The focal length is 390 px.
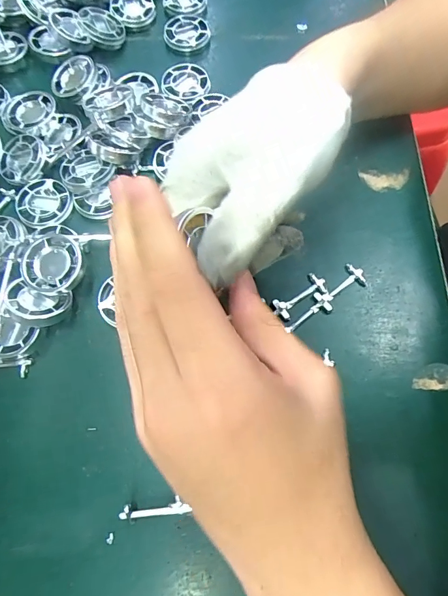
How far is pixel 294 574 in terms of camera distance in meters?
0.137

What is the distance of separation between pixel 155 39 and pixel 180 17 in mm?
28

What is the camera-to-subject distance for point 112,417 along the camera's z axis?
0.784 ft

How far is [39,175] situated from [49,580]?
256 mm

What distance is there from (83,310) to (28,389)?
59mm

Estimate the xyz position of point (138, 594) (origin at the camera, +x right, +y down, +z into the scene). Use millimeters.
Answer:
(-45, 155, 206)

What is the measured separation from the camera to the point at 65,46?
33.0 centimetres

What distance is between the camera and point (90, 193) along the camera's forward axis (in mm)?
280

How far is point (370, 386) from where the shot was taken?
24.0 centimetres

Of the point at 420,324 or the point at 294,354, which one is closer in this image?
the point at 294,354

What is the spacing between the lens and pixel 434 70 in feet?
0.868

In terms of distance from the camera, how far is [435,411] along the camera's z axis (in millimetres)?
237

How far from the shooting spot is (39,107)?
0.302 metres

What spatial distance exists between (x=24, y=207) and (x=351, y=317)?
9.35 inches

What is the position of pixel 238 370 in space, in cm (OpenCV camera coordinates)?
(0.4, 2.2, 12.0)

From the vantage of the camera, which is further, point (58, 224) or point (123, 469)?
point (58, 224)

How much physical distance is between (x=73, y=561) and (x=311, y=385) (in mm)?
170

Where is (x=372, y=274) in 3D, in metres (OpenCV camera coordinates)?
(0.101, -0.016, 0.268)

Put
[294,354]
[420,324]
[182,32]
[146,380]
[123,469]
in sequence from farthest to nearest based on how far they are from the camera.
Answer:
[182,32] → [420,324] → [123,469] → [294,354] → [146,380]

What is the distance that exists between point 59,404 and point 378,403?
19.3cm

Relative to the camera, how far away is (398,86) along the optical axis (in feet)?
0.811

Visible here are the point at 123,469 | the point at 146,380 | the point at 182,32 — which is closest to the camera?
the point at 146,380

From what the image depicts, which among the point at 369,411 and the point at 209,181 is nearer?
the point at 209,181
